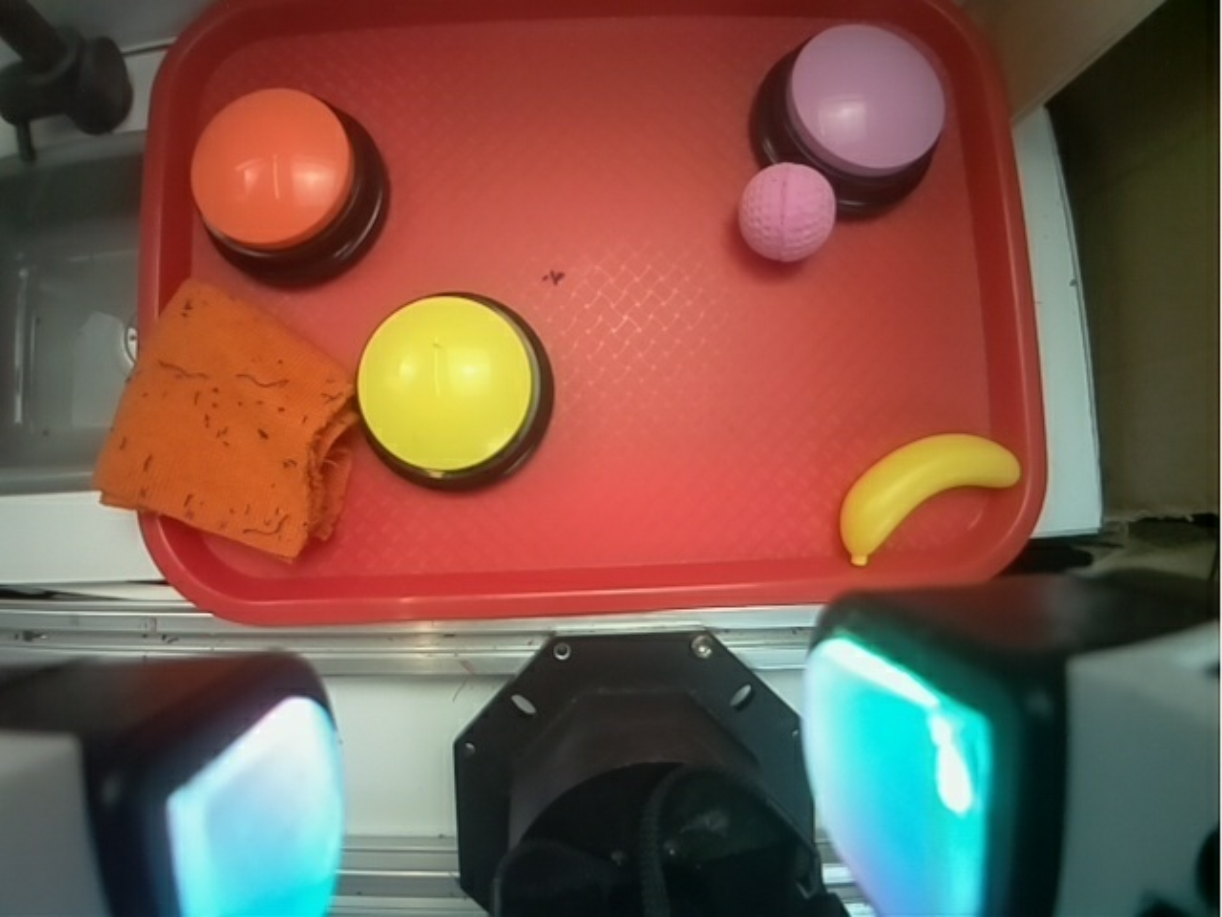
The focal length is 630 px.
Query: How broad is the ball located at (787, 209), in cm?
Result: 4.0 cm.
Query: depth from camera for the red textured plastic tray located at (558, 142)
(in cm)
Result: 29.3 cm.
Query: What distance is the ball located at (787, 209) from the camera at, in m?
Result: 0.260 m.
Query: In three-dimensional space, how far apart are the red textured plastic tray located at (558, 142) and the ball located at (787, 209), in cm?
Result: 11.2 cm.
